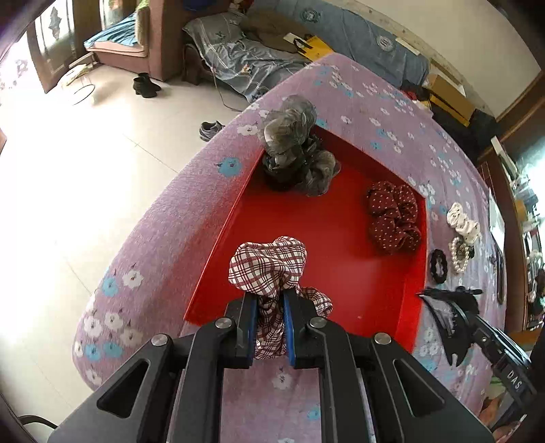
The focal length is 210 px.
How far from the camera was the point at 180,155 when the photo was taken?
3.438 ft

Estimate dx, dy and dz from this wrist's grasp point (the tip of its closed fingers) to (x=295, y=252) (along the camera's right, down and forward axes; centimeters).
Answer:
(1.4, -2.1, -1.1)

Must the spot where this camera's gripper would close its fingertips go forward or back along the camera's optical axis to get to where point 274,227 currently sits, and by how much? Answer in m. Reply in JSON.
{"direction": "forward", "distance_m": 0.071}

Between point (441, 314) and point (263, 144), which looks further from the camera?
point (441, 314)

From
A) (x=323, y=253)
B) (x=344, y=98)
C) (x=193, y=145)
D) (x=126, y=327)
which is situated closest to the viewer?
(x=126, y=327)

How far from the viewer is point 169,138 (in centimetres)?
107.1

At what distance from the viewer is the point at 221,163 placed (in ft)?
0.699

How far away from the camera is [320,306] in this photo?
0.120 metres

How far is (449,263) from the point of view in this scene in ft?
0.877

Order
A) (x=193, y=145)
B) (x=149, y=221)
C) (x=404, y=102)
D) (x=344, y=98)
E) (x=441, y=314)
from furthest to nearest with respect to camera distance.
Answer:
(x=193, y=145) → (x=404, y=102) → (x=344, y=98) → (x=441, y=314) → (x=149, y=221)

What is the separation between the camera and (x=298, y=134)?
0.585 feet

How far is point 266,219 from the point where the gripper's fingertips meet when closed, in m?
0.083

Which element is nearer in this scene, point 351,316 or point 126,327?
point 126,327

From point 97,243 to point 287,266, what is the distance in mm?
1117

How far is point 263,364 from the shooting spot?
16.0 centimetres

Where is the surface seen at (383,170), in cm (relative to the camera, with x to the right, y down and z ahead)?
(14.5, -7.5, 23.6)

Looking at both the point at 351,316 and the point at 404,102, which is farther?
the point at 404,102

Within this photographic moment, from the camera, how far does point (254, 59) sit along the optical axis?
0.924 meters

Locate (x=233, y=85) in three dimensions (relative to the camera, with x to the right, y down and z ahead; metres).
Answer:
(-0.240, -0.903, 1.096)

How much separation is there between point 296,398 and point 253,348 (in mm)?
151

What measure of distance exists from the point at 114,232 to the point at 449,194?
4.192 ft

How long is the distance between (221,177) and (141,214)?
901 millimetres

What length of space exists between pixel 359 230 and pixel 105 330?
28.4 cm

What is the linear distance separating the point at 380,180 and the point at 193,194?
9.16 inches

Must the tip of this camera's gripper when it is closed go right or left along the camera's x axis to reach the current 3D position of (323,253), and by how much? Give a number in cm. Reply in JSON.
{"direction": "right", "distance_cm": 5.3}

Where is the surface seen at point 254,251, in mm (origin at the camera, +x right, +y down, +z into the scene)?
(-8, 12, 102)

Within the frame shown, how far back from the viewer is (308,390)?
15.8 centimetres
